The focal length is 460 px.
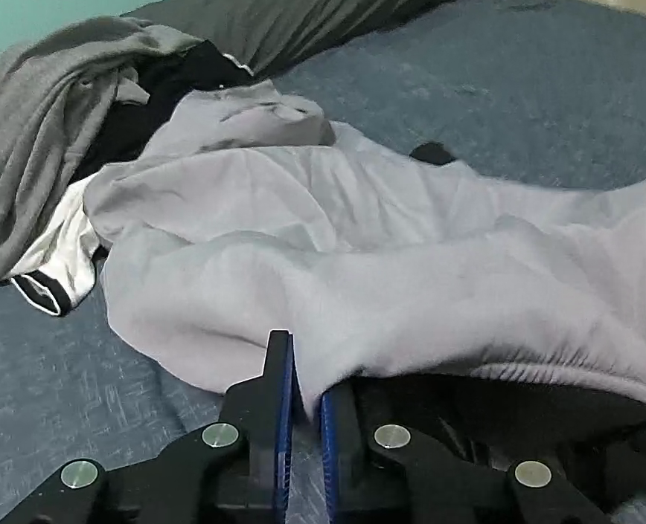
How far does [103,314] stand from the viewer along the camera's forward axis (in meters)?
0.404

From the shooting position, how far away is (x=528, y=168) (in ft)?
1.478

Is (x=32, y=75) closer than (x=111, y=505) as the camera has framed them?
No

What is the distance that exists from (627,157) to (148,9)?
915 millimetres

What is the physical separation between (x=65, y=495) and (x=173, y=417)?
0.261 m

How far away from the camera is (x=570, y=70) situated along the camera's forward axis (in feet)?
1.885

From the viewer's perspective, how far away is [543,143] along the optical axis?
0.478 m

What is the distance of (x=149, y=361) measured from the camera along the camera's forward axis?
35.7 cm

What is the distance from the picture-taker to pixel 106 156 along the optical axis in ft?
1.727

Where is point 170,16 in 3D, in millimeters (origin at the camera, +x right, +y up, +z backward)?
(-301, 483, -774)

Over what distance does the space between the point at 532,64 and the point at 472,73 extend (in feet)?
0.336

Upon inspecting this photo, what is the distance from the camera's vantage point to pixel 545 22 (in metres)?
0.706

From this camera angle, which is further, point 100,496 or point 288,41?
point 288,41

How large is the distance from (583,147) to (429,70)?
12.69 inches

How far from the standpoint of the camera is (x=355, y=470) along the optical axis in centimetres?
8.7

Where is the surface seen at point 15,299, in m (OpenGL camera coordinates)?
(-0.365, -0.053, -0.454)

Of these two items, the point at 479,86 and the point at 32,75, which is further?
the point at 479,86

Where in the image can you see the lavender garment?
(376, 252)
